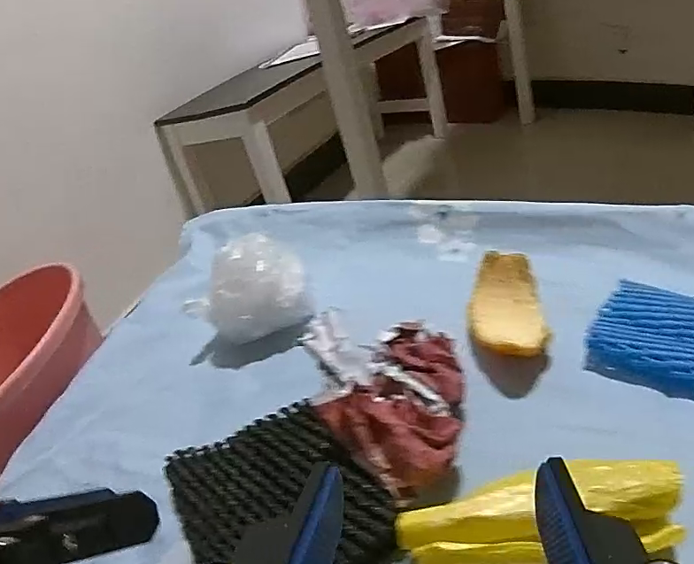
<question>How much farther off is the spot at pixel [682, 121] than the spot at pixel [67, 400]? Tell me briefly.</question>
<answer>118.8 cm behind.</answer>
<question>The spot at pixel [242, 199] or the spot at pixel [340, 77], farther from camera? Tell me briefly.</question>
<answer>The spot at pixel [242, 199], I'd say.</answer>
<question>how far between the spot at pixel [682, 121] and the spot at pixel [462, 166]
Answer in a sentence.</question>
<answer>I'd say 77.7 cm.</answer>
